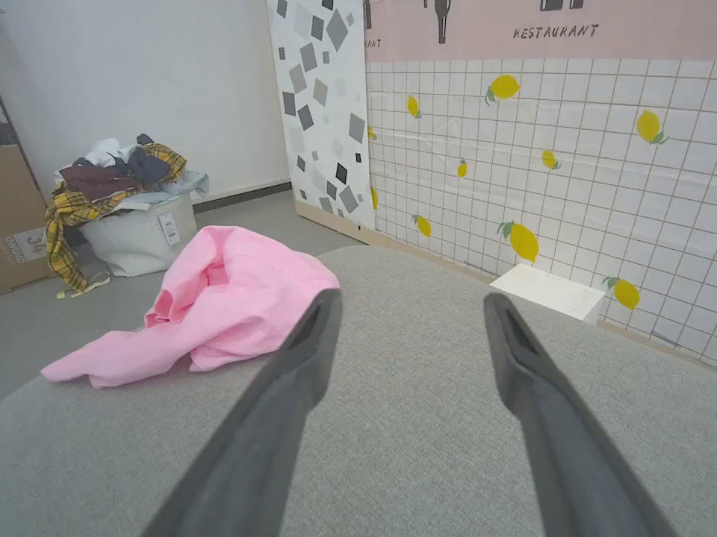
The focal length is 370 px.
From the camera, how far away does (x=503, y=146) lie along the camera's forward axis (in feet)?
2.799

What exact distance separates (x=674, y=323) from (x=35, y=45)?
2137 mm

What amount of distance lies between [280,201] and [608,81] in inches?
63.86

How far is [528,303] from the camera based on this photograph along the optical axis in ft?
1.348

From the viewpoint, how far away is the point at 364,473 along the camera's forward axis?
240 millimetres

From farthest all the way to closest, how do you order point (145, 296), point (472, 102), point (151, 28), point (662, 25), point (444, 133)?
point (151, 28)
point (145, 296)
point (444, 133)
point (472, 102)
point (662, 25)

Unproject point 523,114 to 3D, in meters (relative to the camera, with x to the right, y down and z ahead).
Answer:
(0.370, -0.348, 0.791)

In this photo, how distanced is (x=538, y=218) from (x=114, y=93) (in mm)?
1693

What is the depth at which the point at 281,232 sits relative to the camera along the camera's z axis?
5.361 feet

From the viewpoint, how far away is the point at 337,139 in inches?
52.27

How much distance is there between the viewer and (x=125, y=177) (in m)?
1.251

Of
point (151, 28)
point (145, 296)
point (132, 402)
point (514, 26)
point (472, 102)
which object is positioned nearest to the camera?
point (132, 402)

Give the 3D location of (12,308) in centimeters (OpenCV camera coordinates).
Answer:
(-115.5, 13.4, 131.5)

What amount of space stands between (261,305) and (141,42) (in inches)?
67.91

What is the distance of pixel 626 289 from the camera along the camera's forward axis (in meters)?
0.745

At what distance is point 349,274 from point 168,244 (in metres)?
1.094

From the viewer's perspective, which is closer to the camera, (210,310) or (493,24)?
(210,310)

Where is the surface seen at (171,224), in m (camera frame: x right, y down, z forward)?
(-0.649, -0.153, 1.357)

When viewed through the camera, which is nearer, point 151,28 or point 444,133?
point 444,133

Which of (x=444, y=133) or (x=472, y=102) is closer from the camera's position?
(x=472, y=102)

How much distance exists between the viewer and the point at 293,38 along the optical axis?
1.313 meters

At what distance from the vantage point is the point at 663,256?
2.198 ft

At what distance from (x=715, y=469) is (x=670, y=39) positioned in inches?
27.17
